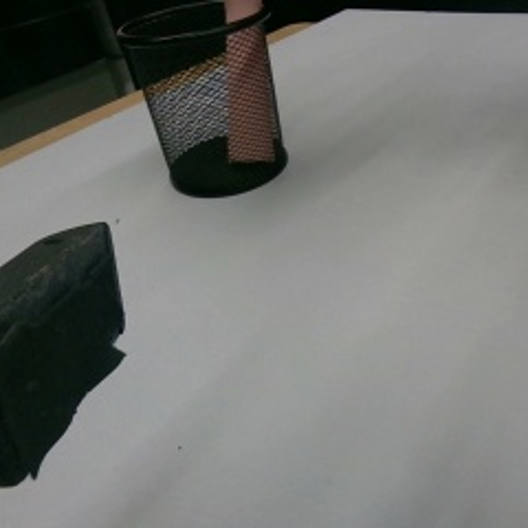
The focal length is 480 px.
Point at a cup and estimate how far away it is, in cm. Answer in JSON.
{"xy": [216, 108], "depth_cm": 28.0}
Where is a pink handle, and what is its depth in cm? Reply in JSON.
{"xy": [249, 100], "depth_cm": 28.8}
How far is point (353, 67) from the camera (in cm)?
48.9
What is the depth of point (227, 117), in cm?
28.5
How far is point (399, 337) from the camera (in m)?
0.201
